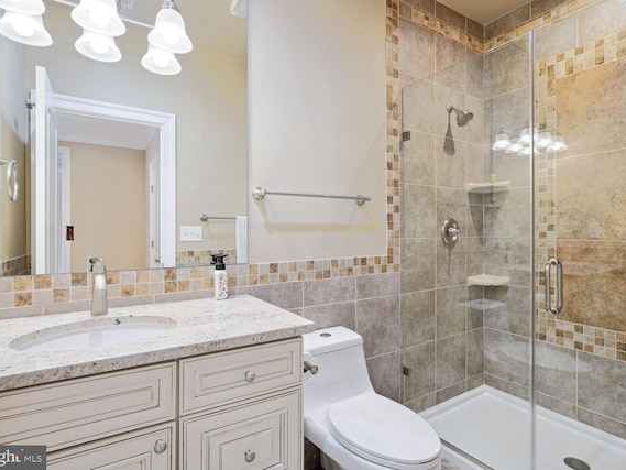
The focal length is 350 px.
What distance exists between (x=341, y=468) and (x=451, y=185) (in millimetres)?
1552

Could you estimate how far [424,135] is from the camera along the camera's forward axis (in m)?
2.02

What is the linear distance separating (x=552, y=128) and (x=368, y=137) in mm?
1110

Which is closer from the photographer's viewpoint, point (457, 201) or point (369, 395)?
point (369, 395)

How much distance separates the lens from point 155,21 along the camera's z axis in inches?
53.8

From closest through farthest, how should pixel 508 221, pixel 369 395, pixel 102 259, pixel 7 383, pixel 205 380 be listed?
pixel 7 383 < pixel 205 380 < pixel 102 259 < pixel 369 395 < pixel 508 221

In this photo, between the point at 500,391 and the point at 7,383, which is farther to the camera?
the point at 500,391

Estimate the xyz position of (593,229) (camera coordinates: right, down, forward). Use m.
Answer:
(1.55, -0.03, 1.91)

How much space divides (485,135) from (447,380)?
4.81ft

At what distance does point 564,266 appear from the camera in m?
2.02

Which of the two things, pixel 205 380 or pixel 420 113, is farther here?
pixel 420 113

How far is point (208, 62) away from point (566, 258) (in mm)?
2150

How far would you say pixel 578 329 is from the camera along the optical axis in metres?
1.98

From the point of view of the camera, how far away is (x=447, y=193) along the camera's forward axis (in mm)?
2057

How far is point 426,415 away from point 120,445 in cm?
174

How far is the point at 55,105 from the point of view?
1219 millimetres

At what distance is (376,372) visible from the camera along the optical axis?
1919 millimetres

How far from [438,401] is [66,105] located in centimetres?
232

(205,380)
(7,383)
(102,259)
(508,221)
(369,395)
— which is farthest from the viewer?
(508,221)

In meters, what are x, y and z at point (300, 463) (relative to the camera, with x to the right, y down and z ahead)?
(-0.04, 0.69, 1.07)

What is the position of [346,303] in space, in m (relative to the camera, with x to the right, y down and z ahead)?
(0.17, 0.35, 1.81)

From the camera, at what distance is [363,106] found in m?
1.89

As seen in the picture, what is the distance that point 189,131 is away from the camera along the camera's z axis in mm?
1476
